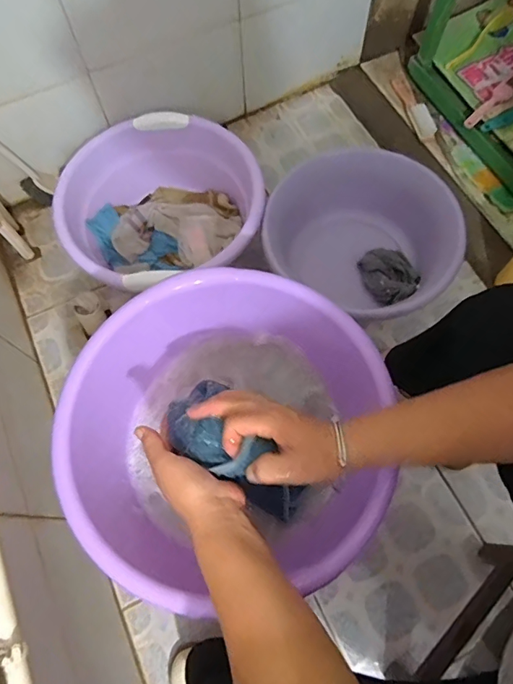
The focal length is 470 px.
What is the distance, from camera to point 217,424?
444 millimetres

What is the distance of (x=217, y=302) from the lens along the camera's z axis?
23.40 inches

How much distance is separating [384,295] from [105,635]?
28.95 inches

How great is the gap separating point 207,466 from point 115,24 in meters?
0.846

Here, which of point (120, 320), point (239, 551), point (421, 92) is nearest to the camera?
point (239, 551)

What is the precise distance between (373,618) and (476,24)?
126.2 centimetres

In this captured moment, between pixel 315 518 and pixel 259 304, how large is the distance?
0.889 feet

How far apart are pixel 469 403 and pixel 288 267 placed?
2.636ft

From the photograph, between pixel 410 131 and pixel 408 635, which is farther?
pixel 410 131

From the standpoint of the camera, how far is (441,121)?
106.3 cm

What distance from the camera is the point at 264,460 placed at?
401mm

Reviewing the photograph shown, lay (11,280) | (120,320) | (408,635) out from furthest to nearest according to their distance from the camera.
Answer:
(11,280) → (408,635) → (120,320)

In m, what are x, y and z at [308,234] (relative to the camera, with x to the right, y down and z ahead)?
(0.119, -0.248, 1.084)

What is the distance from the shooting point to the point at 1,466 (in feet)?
1.965

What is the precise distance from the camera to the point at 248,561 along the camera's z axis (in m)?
0.371

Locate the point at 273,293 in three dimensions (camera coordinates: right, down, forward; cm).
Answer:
(2.0, -5.8, 56.6)

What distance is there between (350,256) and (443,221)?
0.235 metres

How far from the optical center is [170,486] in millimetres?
413

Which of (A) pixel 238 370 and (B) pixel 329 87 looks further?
(B) pixel 329 87

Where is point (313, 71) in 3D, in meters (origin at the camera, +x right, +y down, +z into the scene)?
(0.137, -0.644, 1.115)

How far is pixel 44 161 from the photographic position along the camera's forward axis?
1011mm

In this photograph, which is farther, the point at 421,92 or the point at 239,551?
the point at 421,92

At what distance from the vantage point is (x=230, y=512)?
40.4 centimetres
